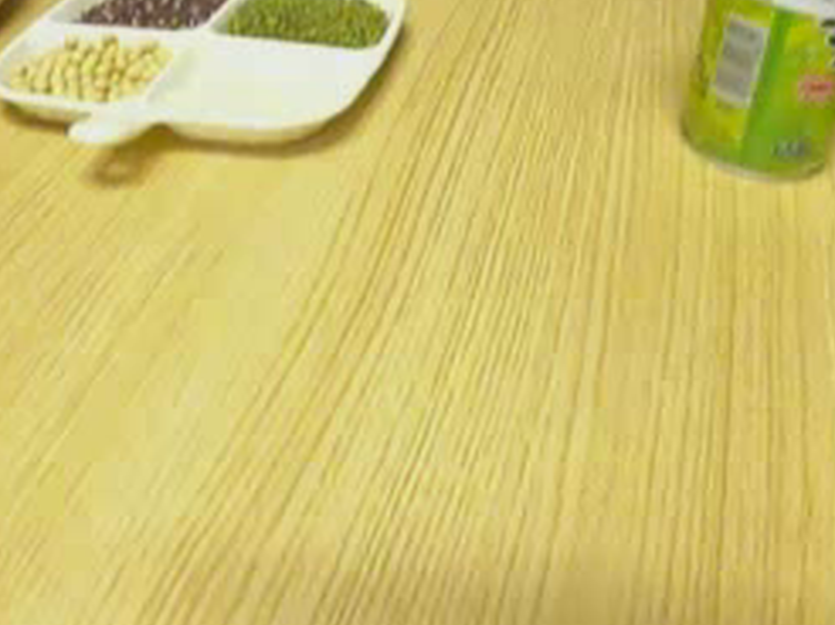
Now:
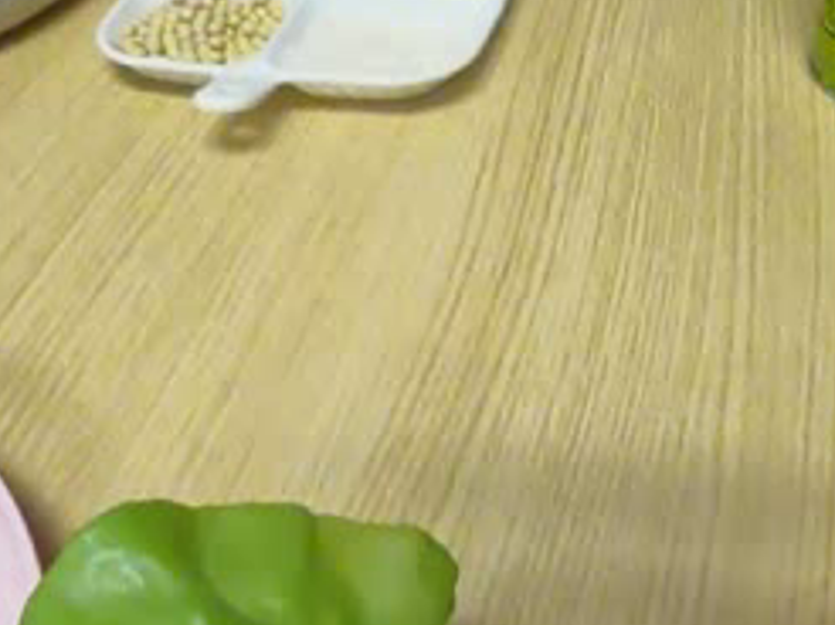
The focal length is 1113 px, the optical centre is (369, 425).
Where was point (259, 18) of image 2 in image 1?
[145, 63]
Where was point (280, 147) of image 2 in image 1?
[151, 184]
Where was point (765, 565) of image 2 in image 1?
[602, 588]
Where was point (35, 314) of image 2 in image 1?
out of view
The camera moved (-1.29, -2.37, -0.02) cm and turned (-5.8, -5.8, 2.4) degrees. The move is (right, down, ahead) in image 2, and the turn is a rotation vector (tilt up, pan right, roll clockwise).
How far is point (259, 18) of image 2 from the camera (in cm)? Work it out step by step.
Same point in image 1: (145, 63)
Lens distortion: too large to triangulate
Estimated depth: about 42.0 cm
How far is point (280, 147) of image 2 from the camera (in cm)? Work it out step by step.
Same point in image 1: (151, 184)
Lens distortion: too large to triangulate
Estimated depth: about 38.3 cm
